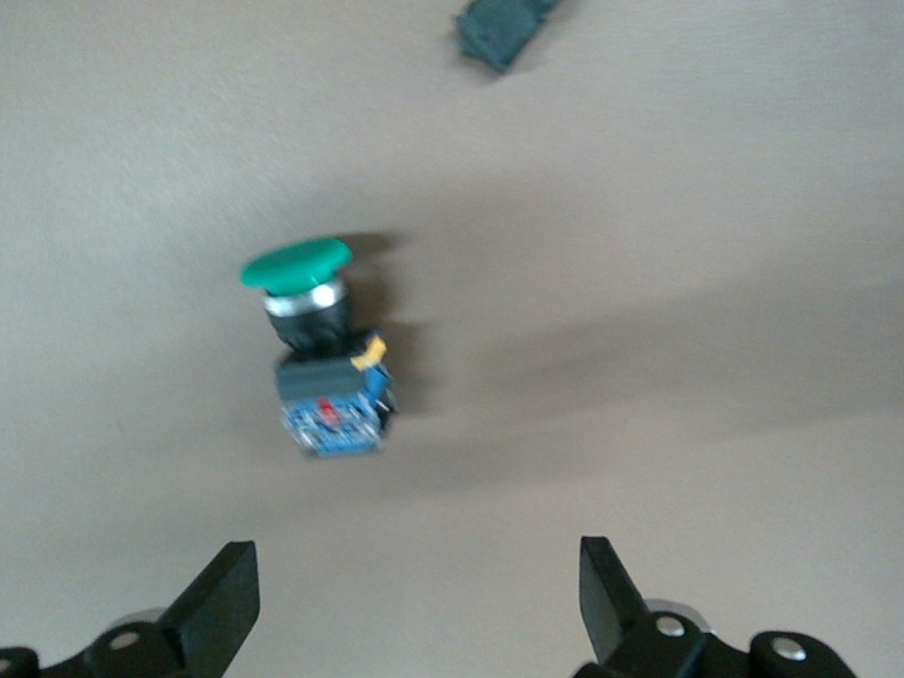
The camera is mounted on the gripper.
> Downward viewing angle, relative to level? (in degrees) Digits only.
67
